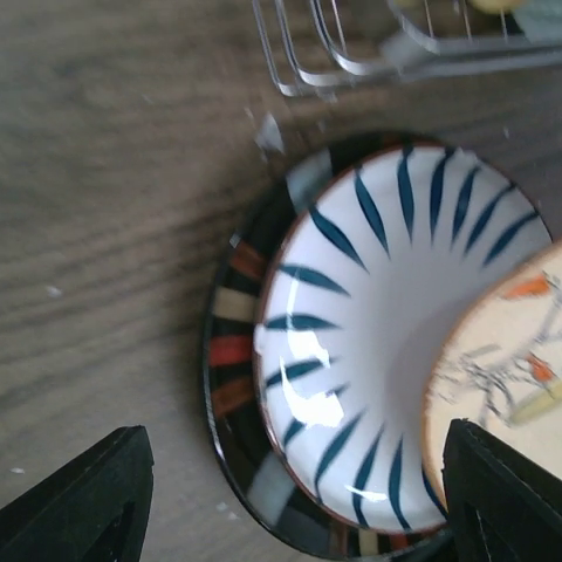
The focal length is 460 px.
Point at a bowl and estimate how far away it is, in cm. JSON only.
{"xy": [419, 227], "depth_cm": 24.4}
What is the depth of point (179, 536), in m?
0.215
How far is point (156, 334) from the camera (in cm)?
20.6
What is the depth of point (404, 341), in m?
0.248
